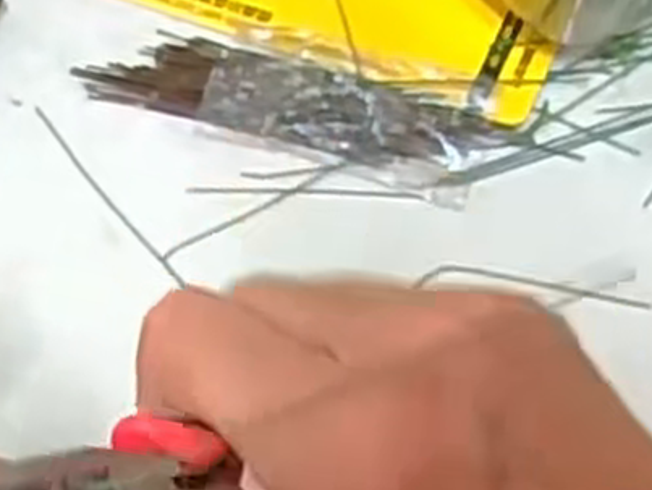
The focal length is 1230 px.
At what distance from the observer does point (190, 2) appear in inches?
16.86

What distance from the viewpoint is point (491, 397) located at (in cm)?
20.8

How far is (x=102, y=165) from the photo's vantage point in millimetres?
398

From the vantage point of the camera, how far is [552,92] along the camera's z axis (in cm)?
41.0

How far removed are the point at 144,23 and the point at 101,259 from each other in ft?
0.304

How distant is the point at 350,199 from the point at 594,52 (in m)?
0.100

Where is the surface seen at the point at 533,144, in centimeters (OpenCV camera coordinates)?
(6.5, -3.2, 40.1)

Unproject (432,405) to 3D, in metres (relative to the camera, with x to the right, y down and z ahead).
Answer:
(0.017, 0.026, 0.202)

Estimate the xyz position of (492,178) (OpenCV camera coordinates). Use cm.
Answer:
(5.2, -2.1, 39.5)

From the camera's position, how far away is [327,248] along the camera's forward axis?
0.375 meters

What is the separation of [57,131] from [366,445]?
23.7 cm

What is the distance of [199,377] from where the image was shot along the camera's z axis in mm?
210

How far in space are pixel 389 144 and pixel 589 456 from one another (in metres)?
0.192

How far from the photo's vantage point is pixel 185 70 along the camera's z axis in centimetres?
41.3

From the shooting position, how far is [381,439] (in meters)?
0.198

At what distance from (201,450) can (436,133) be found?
0.692ft

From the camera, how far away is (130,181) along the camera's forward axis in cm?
39.5
